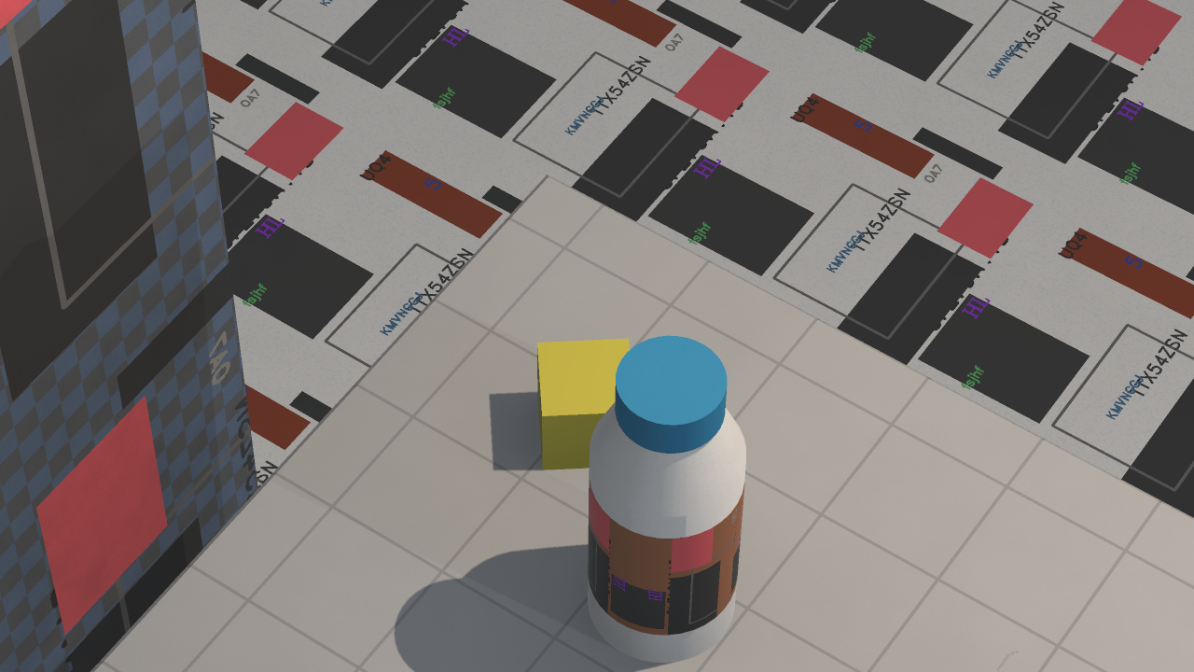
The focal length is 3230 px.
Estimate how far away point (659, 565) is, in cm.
89.8
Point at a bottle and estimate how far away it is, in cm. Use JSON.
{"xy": [665, 504], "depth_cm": 87.8}
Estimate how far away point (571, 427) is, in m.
0.964
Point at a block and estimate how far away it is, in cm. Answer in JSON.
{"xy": [575, 397], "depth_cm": 96.3}
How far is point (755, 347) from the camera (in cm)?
101.0
